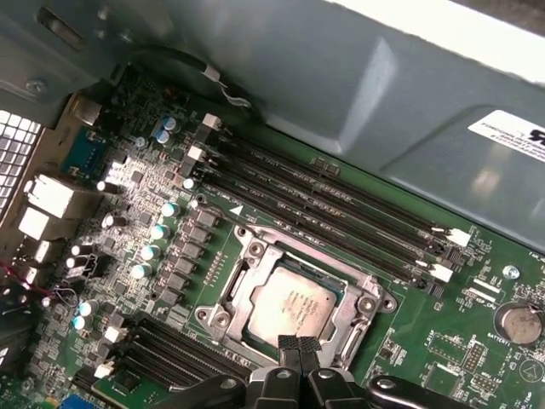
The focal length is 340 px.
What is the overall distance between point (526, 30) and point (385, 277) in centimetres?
16.1

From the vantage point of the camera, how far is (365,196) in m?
0.194

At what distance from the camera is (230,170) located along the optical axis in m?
0.198

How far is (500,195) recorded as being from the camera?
135 millimetres

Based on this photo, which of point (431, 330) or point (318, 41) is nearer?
point (318, 41)

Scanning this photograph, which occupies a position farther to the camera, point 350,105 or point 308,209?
point 308,209

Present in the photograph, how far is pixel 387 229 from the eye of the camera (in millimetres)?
190

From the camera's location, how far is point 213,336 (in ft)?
0.657

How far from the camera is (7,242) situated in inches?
7.45

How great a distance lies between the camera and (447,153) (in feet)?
0.390

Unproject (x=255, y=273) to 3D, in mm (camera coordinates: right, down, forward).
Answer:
(-10, 37, 193)

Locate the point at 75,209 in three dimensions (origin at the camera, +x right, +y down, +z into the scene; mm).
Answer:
(-114, 0, 193)

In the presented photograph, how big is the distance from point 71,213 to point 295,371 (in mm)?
153

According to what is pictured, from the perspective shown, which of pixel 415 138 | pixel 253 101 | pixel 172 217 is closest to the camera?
pixel 415 138

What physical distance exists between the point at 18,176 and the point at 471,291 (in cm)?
25.6

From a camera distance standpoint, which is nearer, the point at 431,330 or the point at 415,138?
the point at 415,138

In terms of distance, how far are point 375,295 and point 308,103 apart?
0.113 metres

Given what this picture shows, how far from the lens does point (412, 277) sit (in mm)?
186

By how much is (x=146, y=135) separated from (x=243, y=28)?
0.402ft

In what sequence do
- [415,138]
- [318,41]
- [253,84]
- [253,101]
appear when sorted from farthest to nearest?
[253,101], [253,84], [415,138], [318,41]

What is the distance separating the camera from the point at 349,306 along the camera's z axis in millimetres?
187

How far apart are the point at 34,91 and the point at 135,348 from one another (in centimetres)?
14.8

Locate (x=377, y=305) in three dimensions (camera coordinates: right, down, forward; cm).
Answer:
(5.9, 5.4, 18.8)
